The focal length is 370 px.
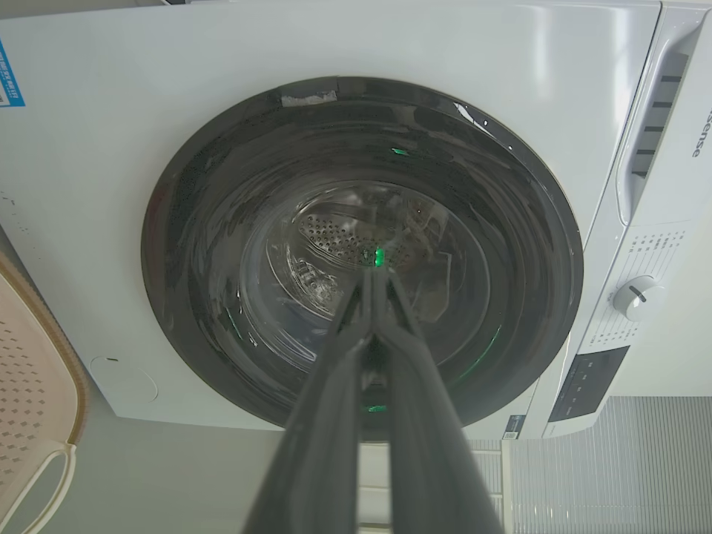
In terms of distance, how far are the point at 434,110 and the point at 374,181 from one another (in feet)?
0.317

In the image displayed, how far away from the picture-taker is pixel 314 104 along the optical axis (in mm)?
316

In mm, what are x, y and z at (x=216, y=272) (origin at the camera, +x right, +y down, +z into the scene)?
(-164, 6, 445)

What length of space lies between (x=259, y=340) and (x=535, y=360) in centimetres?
36.5

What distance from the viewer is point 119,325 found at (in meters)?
0.556

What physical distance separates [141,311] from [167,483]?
564 millimetres

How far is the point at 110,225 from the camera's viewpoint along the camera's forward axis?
1.499 ft

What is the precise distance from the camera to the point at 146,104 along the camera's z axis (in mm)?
369

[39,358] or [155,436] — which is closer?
[39,358]

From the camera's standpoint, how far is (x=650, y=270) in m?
0.426

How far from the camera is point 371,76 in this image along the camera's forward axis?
322 millimetres

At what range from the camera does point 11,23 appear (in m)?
0.344

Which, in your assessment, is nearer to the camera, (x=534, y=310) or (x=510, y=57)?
(x=510, y=57)

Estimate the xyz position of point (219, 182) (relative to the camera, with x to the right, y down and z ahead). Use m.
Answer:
(-0.139, -0.086, 0.378)

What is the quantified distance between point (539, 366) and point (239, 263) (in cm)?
39.6

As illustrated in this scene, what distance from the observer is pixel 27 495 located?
42.3 centimetres

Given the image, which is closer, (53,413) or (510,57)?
(510,57)

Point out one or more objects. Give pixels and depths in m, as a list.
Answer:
- washer (94, 170): 0.418 m
